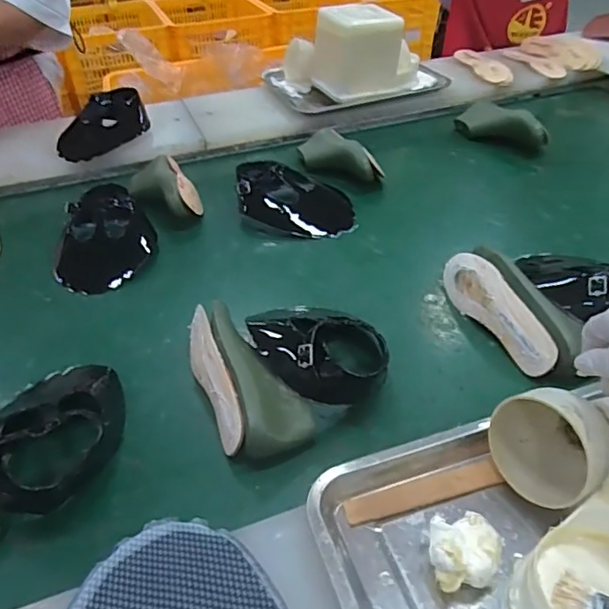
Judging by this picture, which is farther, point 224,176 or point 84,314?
point 224,176

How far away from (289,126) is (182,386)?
738 millimetres

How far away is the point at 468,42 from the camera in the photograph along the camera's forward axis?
154.3 cm

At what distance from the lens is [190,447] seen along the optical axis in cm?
58.3

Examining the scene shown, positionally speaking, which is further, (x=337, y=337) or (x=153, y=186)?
(x=153, y=186)

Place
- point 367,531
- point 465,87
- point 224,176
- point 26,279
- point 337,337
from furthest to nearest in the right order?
point 465,87 > point 224,176 > point 26,279 > point 337,337 > point 367,531

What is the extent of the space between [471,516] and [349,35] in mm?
988

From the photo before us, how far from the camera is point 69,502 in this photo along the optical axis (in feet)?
1.788

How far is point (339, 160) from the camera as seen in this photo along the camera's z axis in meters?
1.012

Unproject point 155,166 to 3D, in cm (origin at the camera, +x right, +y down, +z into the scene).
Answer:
(-26.9, -25.0, 98.4)

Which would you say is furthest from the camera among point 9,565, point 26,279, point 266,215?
point 266,215

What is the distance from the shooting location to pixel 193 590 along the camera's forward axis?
0.423m

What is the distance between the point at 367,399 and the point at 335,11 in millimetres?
861

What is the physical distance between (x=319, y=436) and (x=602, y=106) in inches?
47.78

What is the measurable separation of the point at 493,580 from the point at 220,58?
1.306 m

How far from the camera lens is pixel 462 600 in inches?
15.99

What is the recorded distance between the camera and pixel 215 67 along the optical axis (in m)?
1.363

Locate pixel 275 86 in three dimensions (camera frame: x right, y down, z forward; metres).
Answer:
(-0.067, -0.509, 1.272)

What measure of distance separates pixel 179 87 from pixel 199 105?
12.6 cm

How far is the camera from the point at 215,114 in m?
1.229

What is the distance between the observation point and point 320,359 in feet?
1.886

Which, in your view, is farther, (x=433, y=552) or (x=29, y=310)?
(x=29, y=310)

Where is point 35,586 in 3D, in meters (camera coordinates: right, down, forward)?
(-0.239, 0.250, 0.483)
